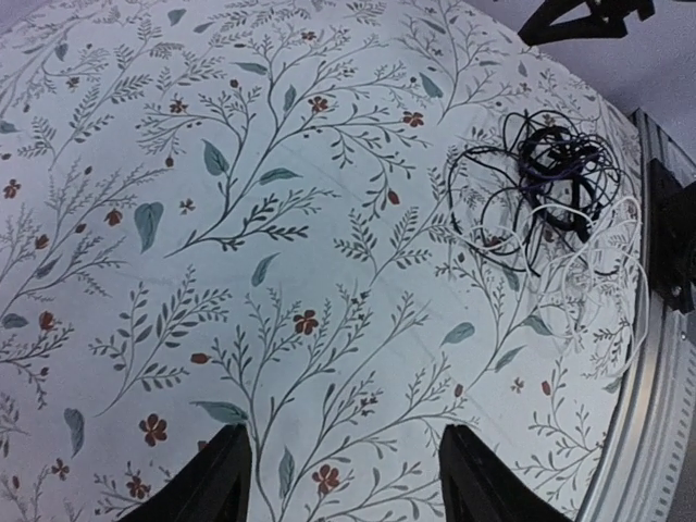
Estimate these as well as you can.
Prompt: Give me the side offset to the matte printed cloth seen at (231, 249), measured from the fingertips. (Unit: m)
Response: left: 0.068 m

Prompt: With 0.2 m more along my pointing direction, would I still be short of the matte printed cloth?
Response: no

